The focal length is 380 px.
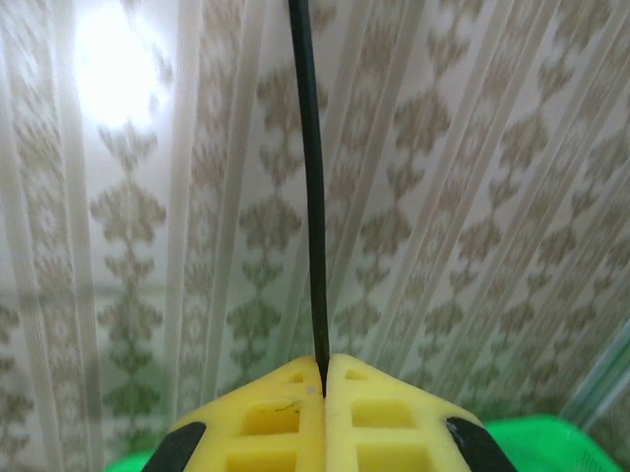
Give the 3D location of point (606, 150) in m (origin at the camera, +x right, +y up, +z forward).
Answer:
(0.371, 0.110, 0.487)

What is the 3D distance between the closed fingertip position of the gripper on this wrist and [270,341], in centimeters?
42.8

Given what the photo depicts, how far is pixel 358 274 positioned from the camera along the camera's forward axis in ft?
1.594

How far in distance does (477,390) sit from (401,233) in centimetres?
40.5

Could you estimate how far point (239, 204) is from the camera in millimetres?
398

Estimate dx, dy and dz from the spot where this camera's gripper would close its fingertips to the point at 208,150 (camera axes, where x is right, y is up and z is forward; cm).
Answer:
(-10.6, 11.6, 27.0)

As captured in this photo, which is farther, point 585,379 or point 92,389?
point 585,379

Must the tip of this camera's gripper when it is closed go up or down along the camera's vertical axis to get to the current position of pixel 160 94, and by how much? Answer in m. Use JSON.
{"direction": "up", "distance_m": 0.157}

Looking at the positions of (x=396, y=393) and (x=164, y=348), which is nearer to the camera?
(x=396, y=393)

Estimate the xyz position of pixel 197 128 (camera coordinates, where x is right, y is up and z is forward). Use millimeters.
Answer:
(-111, 100, 351)

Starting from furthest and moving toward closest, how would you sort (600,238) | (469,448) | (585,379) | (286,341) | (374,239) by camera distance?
(585,379) → (600,238) → (286,341) → (374,239) → (469,448)

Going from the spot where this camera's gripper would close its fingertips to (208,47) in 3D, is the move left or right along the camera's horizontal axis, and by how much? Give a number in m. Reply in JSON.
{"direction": "left", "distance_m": 0.095}

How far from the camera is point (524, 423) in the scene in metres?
0.682

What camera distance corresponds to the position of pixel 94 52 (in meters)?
0.302

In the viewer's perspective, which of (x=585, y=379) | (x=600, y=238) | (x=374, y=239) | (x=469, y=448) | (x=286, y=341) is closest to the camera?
(x=469, y=448)

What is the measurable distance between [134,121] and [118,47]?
0.059m

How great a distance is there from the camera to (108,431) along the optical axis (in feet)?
1.673

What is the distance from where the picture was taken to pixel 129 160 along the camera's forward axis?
13.77 inches

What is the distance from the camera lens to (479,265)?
532 mm

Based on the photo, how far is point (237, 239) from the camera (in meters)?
0.418

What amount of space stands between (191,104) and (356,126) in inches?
6.28

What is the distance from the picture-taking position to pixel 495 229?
19.92 inches

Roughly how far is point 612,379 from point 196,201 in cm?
83.9

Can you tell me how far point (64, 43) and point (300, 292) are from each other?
334mm

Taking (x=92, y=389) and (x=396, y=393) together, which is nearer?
(x=396, y=393)

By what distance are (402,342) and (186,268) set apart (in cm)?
33.3

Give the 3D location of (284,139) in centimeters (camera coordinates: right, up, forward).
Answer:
(-3.3, 9.6, 37.6)
